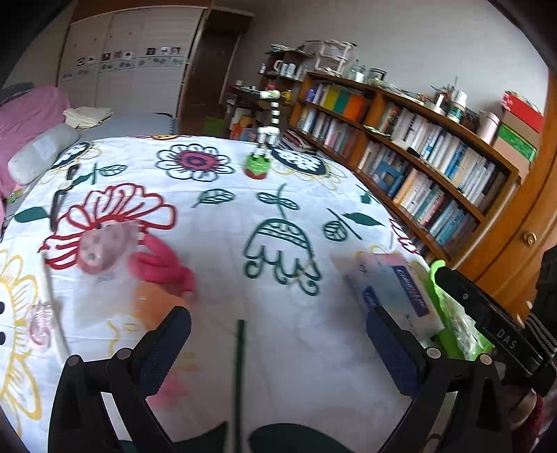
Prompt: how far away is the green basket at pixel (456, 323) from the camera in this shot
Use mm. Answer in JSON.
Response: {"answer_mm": 197}

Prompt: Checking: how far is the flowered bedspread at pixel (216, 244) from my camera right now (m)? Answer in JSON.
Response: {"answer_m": 0.238}

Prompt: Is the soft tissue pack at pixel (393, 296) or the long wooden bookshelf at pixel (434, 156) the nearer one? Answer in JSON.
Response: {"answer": "soft tissue pack"}

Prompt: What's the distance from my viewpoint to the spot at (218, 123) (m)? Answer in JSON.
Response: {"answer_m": 2.458}

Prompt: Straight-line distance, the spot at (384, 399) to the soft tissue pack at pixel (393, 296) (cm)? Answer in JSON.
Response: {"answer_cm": 11.4}

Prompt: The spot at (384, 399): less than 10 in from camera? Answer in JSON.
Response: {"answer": true}

